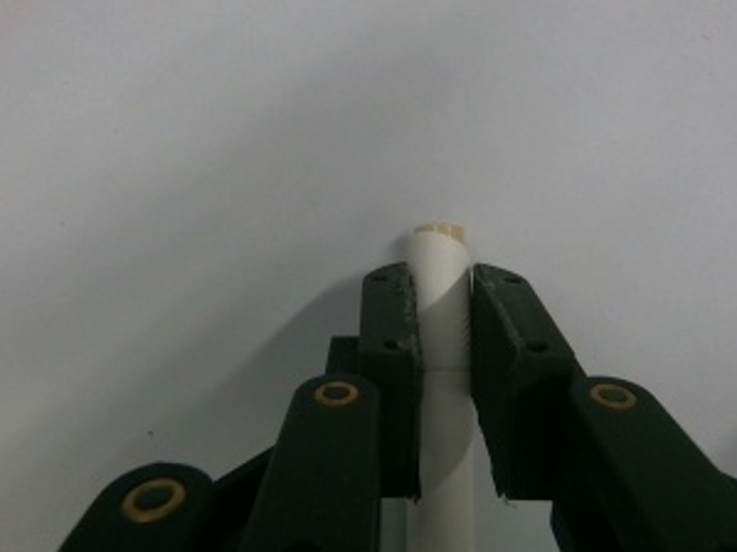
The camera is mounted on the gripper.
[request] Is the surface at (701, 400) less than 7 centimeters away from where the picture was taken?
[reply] No.
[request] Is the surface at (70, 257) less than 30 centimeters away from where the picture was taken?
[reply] Yes.
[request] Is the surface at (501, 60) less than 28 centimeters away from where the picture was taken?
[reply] Yes.
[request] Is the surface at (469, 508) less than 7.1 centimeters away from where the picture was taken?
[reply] No.
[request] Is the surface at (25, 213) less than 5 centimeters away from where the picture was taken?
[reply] No.
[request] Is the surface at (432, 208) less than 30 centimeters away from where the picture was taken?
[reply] Yes.
